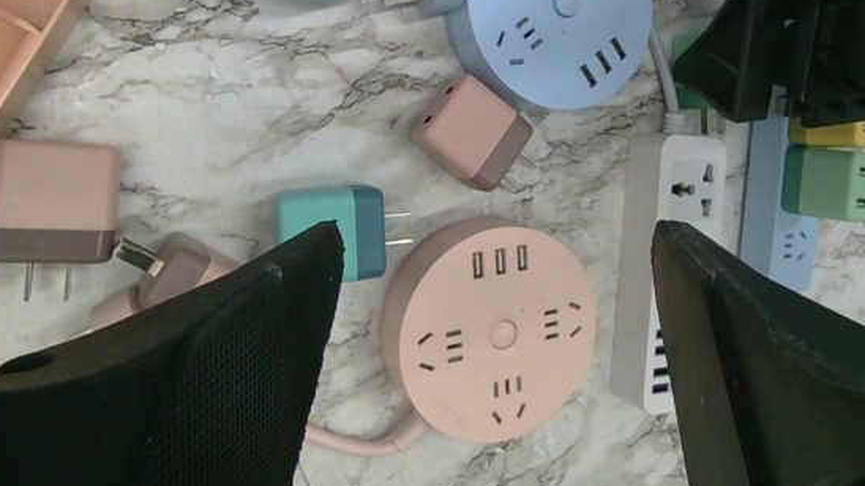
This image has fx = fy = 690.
Taking max over x of the image's centre point and the blue power strip at (777, 248), which would be picked, the object or the centre?
[A] the centre
[B] the object
[B]
In OpenGL-style texture coordinates with v = 0 at the bottom of the image, which has the greater v, the plug at (471, 133) or the blue power strip at (777, 248)?
[A] the plug
[B] the blue power strip
[A]
Would 'it's to the right of the blue power strip at (777, 248)' be a correct hint for locating the pink round power strip at (488, 319) in this photo?
[A] yes
[B] no
[B]
